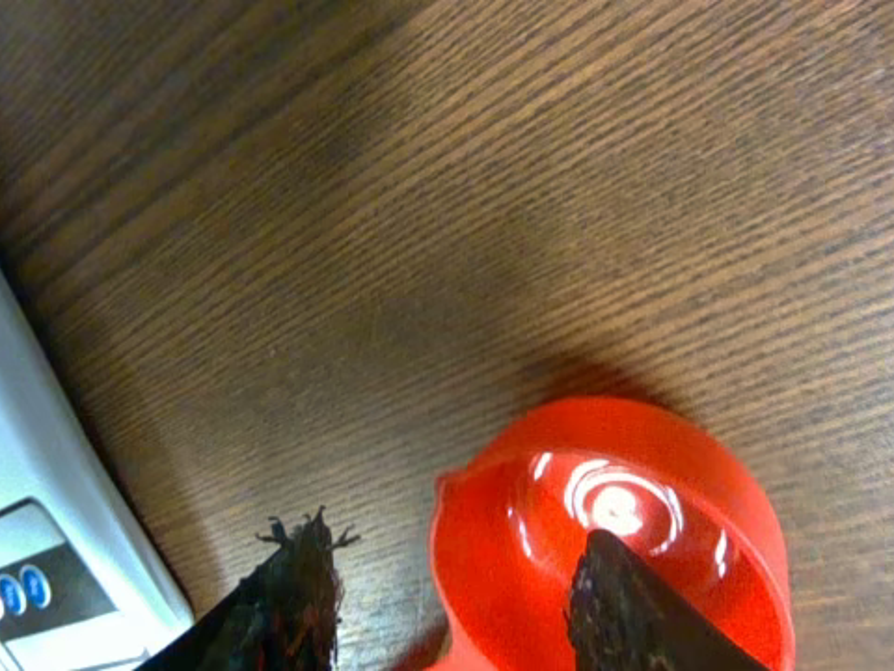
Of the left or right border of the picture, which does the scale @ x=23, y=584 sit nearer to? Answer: left
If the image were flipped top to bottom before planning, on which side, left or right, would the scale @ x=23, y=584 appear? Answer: left
